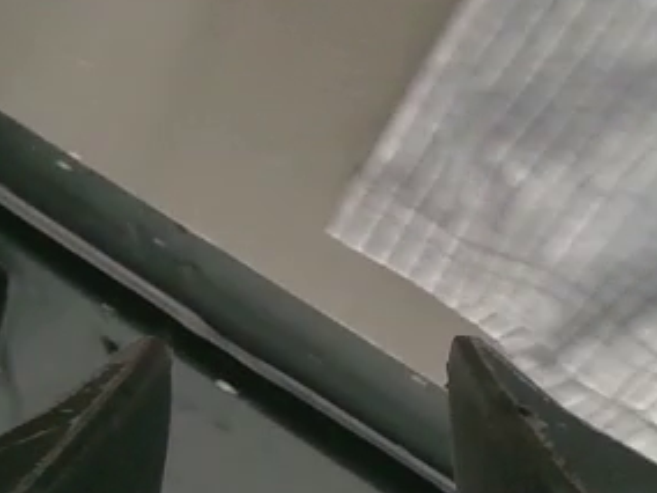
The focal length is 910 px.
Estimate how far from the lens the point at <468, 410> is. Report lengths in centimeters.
12.7 cm
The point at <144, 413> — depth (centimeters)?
12.3 cm
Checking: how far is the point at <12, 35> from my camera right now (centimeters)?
25.6 cm
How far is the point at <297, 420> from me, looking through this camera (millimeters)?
268 mm
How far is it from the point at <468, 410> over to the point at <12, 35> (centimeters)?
18.9 cm
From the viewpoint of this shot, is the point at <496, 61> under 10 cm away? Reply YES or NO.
NO
